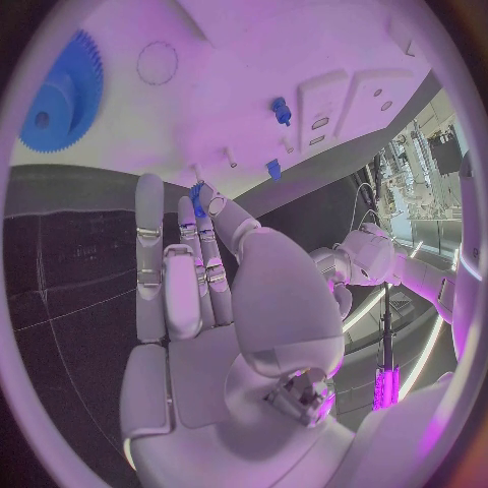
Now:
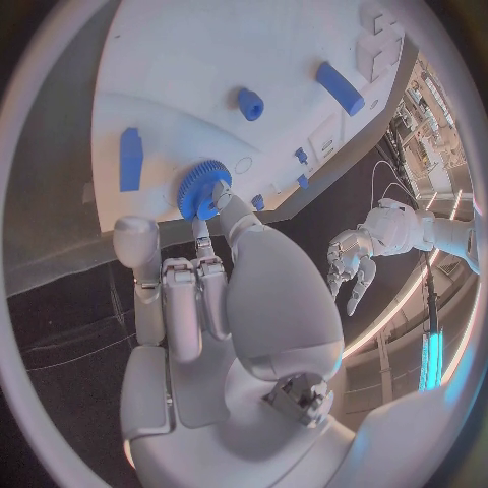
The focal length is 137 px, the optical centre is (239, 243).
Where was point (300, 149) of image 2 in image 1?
[282, 100]
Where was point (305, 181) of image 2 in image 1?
[277, 172]
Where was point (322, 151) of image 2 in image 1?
[311, 132]
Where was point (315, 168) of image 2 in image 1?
[294, 158]
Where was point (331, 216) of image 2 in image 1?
[295, 229]
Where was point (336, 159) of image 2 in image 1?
[317, 162]
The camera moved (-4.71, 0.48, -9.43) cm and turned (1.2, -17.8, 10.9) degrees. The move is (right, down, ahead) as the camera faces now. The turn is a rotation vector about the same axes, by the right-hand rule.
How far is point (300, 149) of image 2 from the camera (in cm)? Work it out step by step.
Same point in image 1: (282, 100)
Lens distortion: too large to triangulate
Depth ≈ 17.9 cm
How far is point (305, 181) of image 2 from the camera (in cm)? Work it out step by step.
Same point in image 1: (277, 172)
Lens distortion: too large to triangulate
Depth ≈ 27.2 cm
